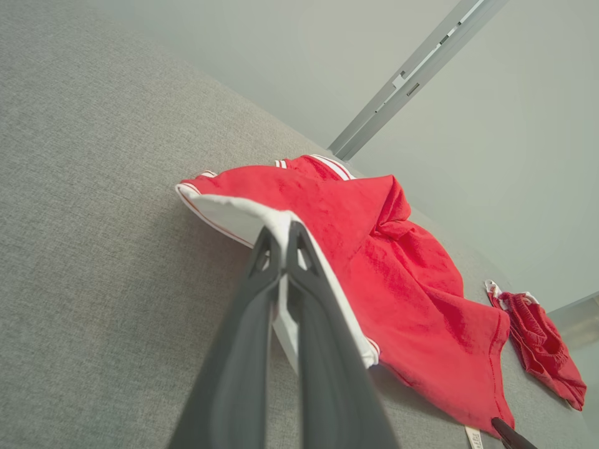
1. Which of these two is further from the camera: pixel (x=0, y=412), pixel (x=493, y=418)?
Pixel (x=493, y=418).
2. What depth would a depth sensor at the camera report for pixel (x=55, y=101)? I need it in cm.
Approx. 22.1 cm.
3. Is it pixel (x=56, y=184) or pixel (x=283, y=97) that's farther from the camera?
Pixel (x=283, y=97).
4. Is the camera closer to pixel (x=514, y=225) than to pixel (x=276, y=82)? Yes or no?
No.
